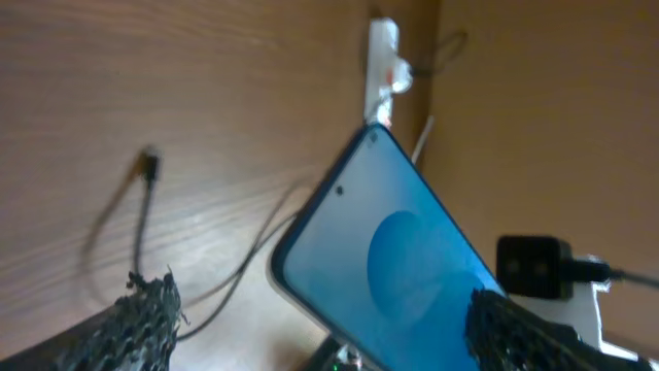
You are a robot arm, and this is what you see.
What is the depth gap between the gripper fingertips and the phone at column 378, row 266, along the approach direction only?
Approx. 1.3 in.
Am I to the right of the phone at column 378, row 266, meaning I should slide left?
no
